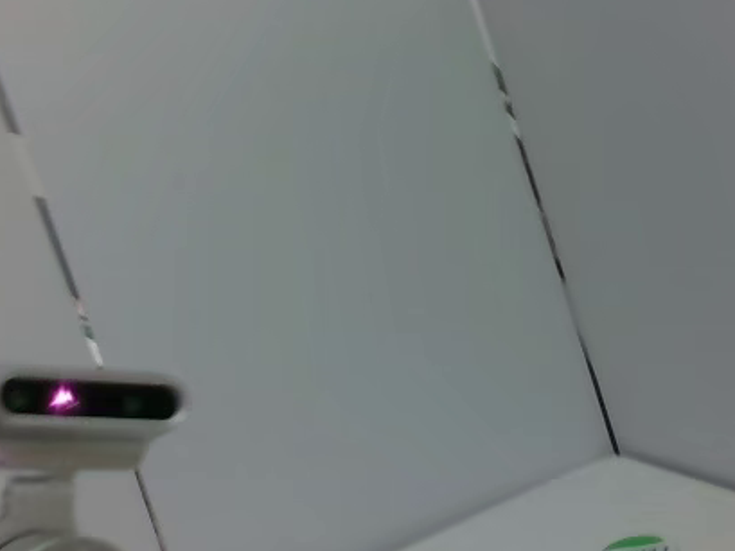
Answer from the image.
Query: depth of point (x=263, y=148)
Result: 35.8 in
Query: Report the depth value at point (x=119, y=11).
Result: 34.3 in
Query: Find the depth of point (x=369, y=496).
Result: 37.5 in
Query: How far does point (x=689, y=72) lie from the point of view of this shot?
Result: 28.7 in
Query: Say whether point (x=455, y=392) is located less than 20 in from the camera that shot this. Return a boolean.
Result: False
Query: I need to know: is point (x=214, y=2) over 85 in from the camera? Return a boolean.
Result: False
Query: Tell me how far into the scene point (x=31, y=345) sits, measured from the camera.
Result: 34.0 in
